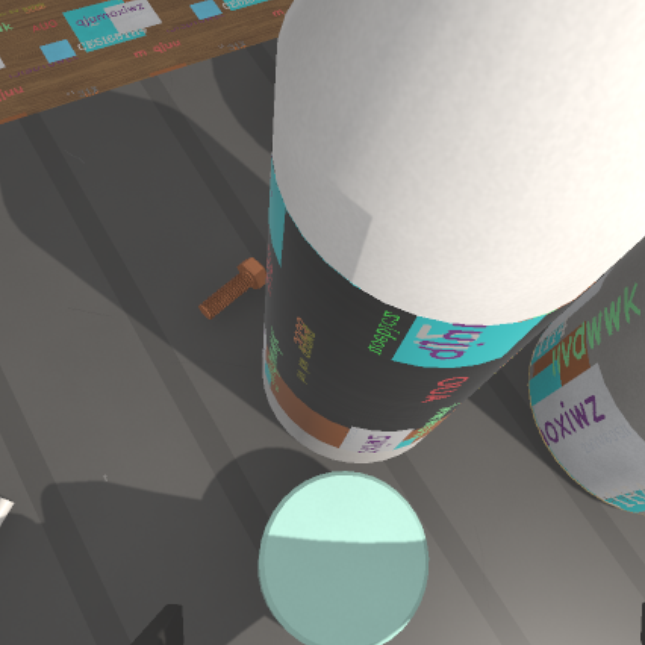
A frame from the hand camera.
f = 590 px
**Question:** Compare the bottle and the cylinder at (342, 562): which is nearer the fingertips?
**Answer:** The cylinder.

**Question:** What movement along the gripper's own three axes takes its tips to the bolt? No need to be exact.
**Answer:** 5 cm left, then 6 cm up, then 8 cm forward.

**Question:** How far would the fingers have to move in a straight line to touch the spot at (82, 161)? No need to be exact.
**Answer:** Roughly 18 cm.

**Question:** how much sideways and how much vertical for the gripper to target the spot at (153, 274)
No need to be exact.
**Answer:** 8 cm left, then 7 cm up.

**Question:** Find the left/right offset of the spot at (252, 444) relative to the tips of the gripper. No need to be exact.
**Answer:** 4 cm left.

